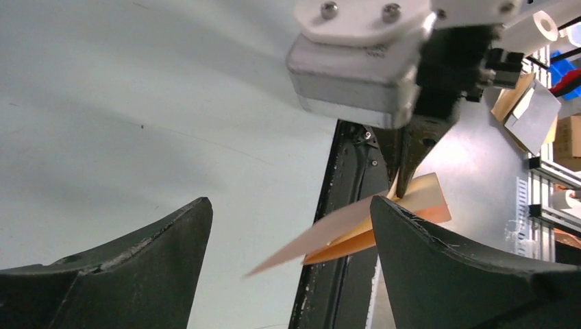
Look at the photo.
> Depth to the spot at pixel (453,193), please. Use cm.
61.7 cm
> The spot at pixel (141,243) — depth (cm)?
8.6 cm
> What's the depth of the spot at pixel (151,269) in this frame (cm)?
8.7 cm
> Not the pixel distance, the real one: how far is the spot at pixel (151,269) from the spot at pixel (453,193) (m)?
0.653 m
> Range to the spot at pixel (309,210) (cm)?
50.7 cm
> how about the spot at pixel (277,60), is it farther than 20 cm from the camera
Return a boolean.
true
